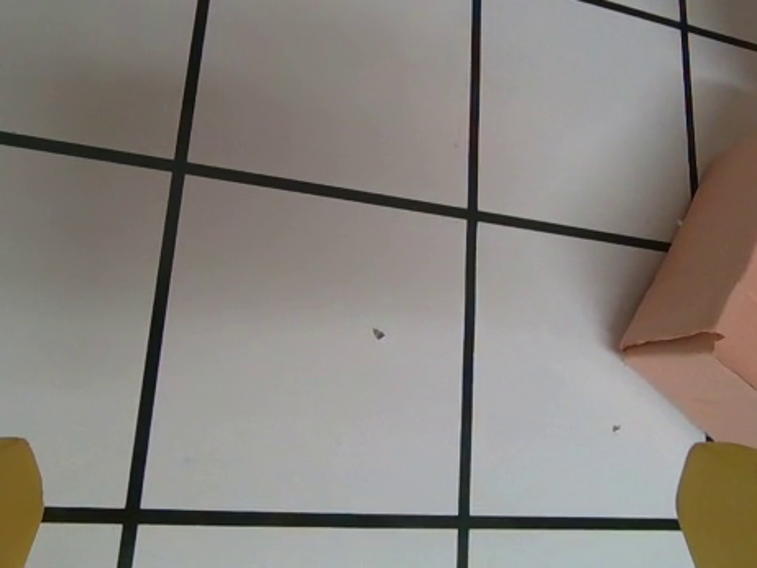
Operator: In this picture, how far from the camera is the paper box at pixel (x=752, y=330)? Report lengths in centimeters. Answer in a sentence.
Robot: The distance from the camera to the paper box at pixel (x=752, y=330) is 25.2 centimetres.
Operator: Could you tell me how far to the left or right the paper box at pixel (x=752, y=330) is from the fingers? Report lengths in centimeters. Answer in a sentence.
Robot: The left/right displacement of the paper box at pixel (x=752, y=330) relative to the tool tip is 15.6 centimetres right.
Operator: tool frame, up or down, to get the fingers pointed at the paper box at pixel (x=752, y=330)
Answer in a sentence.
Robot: For pointing at the paper box at pixel (x=752, y=330), the required vertical shift in the gripper's own frame is down.
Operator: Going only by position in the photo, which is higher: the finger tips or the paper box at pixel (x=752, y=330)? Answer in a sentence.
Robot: The paper box at pixel (x=752, y=330) is higher in the photo.
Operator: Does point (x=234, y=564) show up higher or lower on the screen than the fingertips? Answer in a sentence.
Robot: Point (x=234, y=564) is lower in the image.
